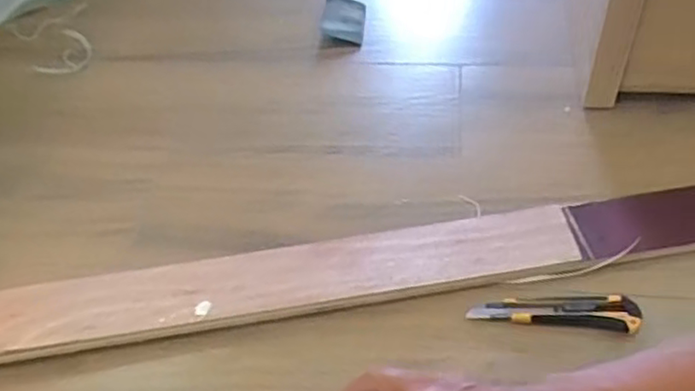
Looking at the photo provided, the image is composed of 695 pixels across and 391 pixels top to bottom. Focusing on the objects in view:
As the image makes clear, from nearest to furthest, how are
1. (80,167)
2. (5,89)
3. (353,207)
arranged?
1. (353,207)
2. (80,167)
3. (5,89)

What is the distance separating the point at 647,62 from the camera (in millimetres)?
888

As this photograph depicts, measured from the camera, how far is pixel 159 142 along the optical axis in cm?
94.6

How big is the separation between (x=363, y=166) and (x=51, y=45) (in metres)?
0.569

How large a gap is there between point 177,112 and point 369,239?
0.403 m

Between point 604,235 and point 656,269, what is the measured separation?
0.064 m

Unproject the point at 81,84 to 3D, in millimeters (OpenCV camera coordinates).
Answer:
(-419, -174, 1054)

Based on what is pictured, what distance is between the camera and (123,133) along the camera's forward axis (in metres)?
0.971

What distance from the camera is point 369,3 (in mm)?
1171

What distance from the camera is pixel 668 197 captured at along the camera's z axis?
0.807 metres

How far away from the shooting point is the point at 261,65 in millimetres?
1078

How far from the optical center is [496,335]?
696 mm

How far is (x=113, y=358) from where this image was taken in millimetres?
697

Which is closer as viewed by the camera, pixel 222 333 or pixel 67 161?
pixel 222 333

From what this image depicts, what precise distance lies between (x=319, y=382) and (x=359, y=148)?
353 millimetres

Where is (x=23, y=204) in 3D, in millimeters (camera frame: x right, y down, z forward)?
(-428, 12, 885)

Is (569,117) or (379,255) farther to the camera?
(569,117)

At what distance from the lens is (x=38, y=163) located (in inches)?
36.59

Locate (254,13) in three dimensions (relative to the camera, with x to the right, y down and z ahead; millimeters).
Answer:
(-164, -320, 1176)

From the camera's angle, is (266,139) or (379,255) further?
(266,139)

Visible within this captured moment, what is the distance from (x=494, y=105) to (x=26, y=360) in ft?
2.243

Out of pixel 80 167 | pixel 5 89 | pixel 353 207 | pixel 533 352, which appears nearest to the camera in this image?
pixel 533 352

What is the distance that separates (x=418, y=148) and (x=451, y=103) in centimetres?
10.9
